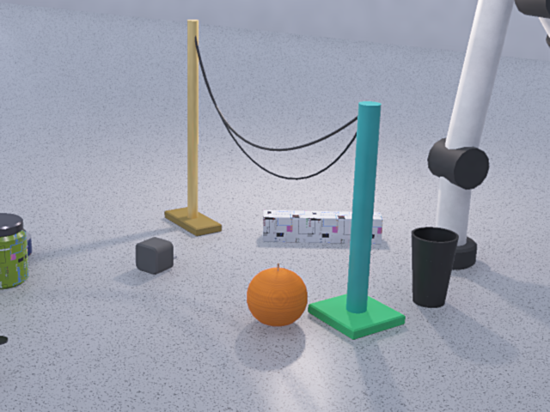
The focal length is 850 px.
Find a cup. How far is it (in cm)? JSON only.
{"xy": [431, 264], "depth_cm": 118.0}
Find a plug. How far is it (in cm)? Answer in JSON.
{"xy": [155, 255], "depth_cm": 127.6}
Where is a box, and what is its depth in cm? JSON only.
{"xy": [313, 227], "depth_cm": 143.6}
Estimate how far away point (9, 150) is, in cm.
196.4
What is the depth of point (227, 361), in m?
1.039
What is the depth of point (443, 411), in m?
0.946
